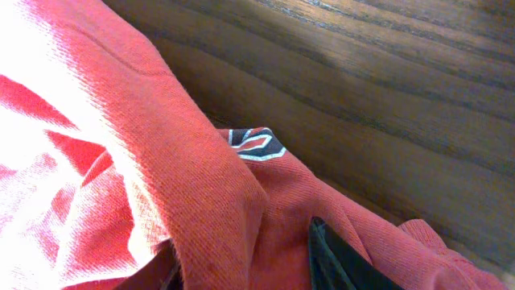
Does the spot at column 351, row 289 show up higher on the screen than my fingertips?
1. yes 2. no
2
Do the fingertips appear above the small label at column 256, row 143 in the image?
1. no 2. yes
1
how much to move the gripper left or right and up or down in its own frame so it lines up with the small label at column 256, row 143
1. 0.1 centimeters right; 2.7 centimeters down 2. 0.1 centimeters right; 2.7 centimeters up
2
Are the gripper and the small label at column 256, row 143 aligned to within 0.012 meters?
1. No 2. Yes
1
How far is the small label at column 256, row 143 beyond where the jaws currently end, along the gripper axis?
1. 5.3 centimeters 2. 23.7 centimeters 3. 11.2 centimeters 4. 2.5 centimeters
4
